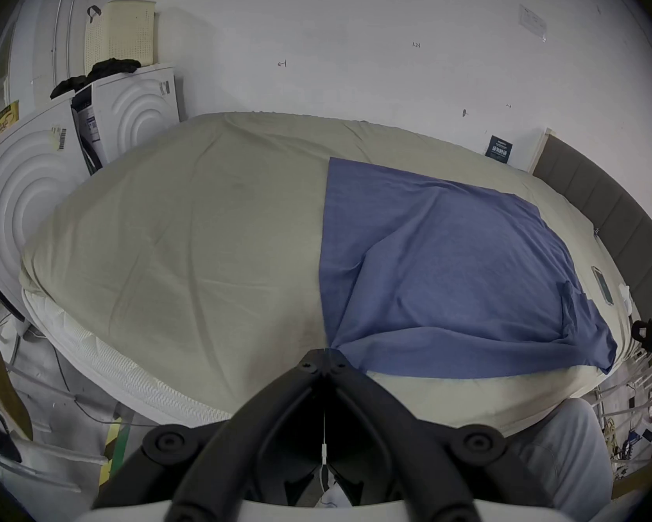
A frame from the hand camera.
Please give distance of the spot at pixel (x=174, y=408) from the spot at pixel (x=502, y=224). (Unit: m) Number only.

0.629

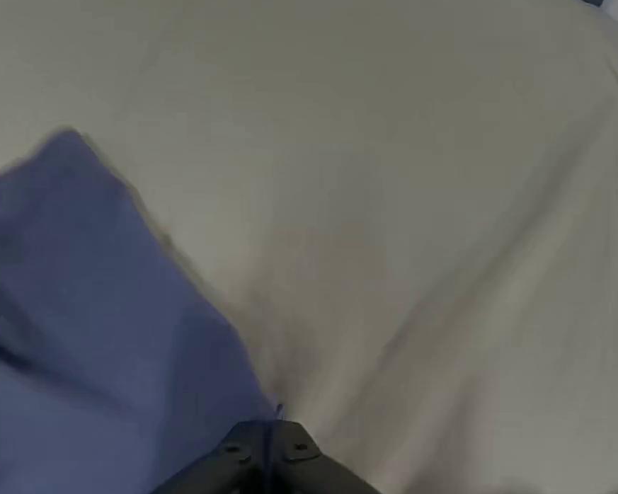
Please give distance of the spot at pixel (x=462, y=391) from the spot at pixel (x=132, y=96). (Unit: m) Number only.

0.198

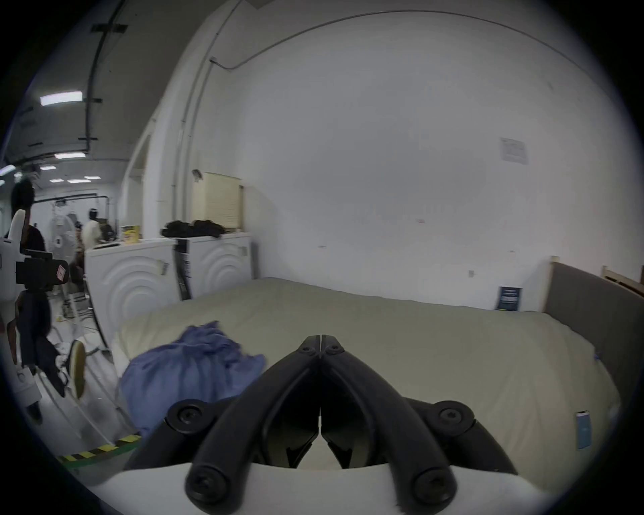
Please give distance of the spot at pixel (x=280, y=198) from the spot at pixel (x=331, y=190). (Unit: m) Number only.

0.443

